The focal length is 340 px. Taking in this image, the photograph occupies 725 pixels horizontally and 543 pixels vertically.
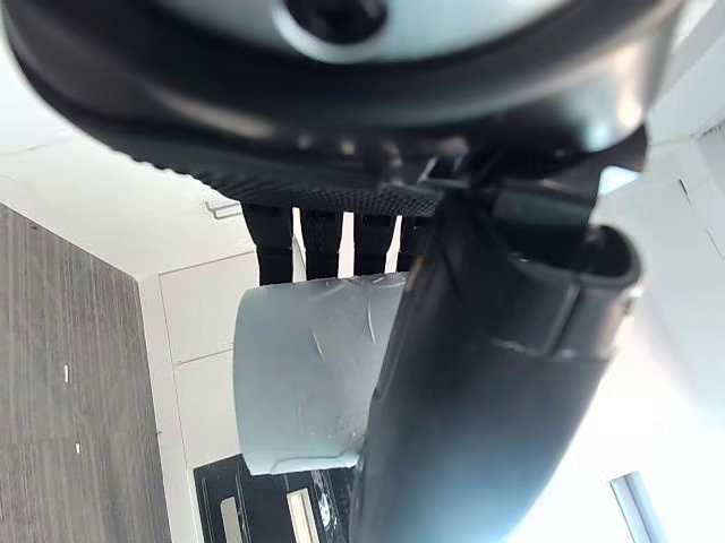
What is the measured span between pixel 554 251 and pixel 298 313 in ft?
0.282

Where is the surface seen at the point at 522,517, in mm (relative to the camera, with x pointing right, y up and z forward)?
(29, -47, 69)

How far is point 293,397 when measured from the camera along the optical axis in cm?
10.8

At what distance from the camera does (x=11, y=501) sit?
745mm

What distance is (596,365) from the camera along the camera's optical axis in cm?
5.5

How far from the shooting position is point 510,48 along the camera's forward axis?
4.6 cm

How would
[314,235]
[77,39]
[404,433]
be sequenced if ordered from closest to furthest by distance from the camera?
[77,39] → [404,433] → [314,235]

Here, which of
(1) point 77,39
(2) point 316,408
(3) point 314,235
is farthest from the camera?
(3) point 314,235

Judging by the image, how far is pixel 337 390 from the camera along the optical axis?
0.357 feet

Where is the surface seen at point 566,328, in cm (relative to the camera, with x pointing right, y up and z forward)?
(2.9, -0.7, 5.2)

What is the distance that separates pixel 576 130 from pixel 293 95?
0.041m

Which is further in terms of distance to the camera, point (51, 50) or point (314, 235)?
point (314, 235)

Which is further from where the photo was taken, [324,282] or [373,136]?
[324,282]

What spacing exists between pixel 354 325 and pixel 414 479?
5.4 cm

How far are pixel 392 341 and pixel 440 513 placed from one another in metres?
0.037

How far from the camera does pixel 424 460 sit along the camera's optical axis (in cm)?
6.9

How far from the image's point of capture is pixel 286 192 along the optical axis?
0.290 feet

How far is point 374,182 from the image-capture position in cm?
6.1

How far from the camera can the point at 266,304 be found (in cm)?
11.8

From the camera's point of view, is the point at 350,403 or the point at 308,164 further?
the point at 350,403

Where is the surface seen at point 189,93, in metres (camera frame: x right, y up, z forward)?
(-0.027, 0.027, 0.049)

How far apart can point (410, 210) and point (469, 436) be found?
6.1 centimetres

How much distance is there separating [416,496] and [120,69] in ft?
0.293
